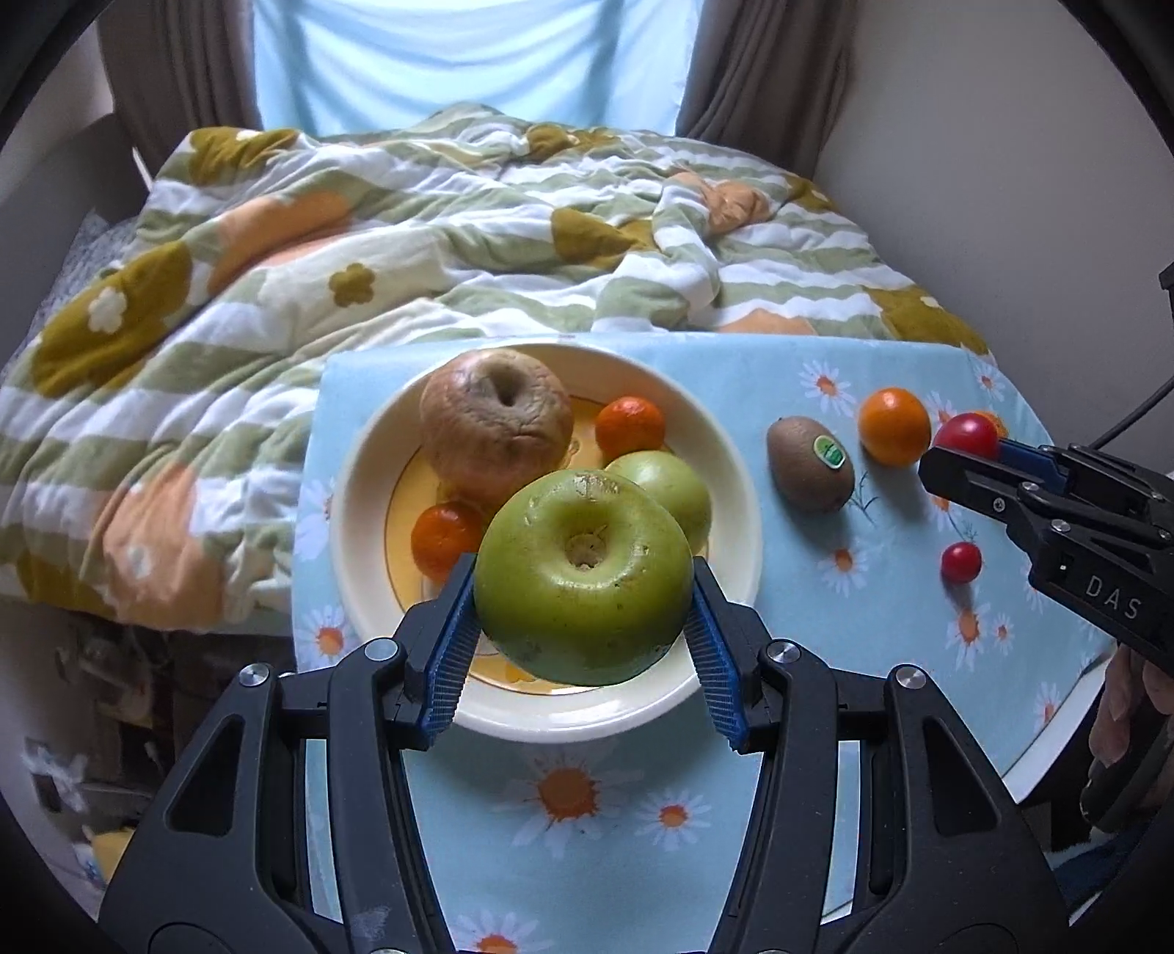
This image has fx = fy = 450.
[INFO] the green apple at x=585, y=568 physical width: 5 centimeters
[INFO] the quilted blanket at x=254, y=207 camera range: 49 centimeters
